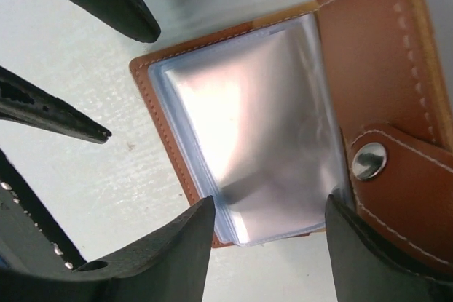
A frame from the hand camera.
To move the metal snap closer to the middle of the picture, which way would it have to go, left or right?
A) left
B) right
A

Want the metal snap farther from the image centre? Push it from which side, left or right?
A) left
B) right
A

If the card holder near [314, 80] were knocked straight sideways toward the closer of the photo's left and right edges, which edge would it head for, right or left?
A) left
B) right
B

